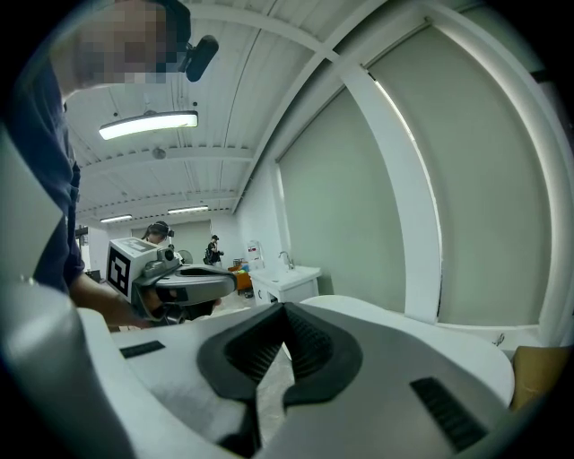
how far between the point at <181, 222> and the point at <201, 167>
Answer in mm. Answer: 2783 mm.
Calculate the distance from the point at <377, 144> to the point at <339, 187>. Answer in mm. Answer: 481 mm.
please estimate depth for the point at <201, 167>
Answer in mm. Answer: 2182 mm.
